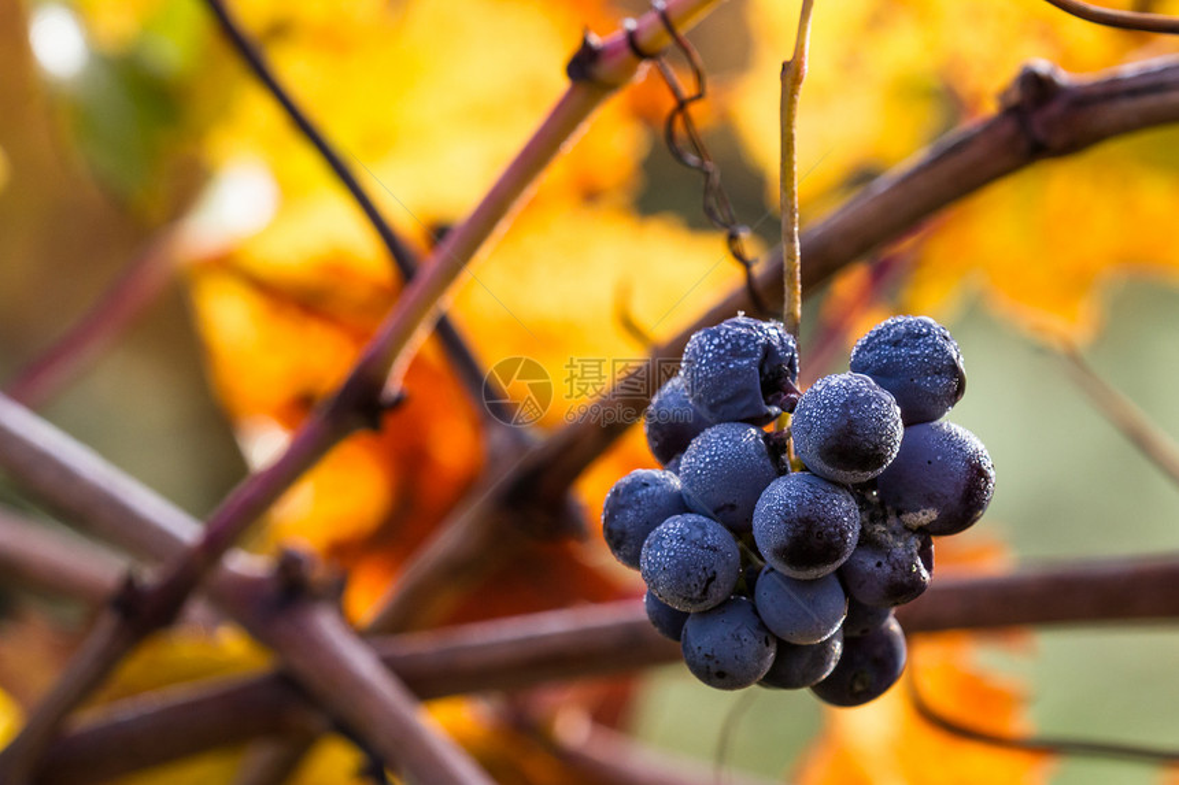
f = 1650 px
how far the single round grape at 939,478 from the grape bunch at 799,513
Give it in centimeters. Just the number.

2.2

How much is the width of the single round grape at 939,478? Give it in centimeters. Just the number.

1.5

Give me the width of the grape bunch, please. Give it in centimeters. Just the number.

5.8

